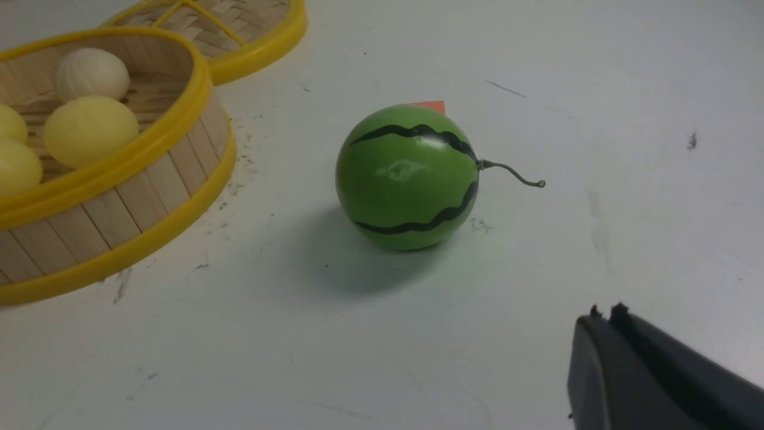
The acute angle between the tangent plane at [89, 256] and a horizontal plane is 89°.
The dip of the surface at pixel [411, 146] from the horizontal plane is 33°.
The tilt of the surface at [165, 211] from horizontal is 89°.
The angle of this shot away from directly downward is 48°.
